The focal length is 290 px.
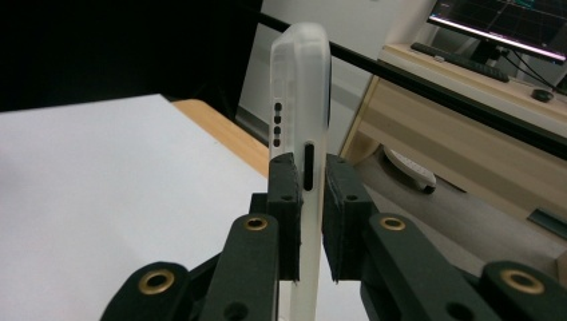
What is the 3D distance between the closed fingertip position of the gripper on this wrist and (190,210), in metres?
0.287

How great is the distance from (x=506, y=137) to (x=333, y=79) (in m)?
0.752

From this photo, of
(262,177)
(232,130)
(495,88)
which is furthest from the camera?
(495,88)

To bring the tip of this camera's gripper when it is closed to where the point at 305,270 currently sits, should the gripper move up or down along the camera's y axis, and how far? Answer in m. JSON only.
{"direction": "down", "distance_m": 0.033}

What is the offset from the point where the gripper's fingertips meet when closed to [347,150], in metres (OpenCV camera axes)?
(0.328, -0.057, 1.420)

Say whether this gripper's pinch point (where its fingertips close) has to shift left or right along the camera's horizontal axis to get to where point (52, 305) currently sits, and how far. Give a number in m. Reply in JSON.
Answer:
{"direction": "left", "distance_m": 0.200}

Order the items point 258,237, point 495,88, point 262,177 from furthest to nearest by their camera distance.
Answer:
point 495,88 → point 262,177 → point 258,237

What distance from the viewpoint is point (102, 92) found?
121.2 centimetres

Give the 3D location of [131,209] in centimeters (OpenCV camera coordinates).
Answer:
(-17.9, 5.8, 34.2)

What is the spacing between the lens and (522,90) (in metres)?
1.152

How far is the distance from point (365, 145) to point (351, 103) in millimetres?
399

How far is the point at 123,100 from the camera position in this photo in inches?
21.34

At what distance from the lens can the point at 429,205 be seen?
1.672 m

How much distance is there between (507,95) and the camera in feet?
3.382

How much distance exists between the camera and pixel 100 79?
46.39 inches

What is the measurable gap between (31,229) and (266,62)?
151.3cm

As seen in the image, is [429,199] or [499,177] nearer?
[499,177]

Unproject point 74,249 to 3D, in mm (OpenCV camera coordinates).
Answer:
(-205, 88, 283)

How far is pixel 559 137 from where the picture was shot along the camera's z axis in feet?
2.588

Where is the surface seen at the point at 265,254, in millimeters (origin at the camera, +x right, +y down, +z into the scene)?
(-4, 20, 60)

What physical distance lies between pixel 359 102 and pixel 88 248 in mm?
1289

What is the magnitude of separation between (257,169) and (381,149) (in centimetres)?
168.4

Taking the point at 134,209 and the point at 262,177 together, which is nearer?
the point at 134,209

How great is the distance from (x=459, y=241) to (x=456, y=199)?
0.410 m

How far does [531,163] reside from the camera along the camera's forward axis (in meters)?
1.052

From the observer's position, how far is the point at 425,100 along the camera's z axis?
3.991ft

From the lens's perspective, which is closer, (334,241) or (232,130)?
(334,241)
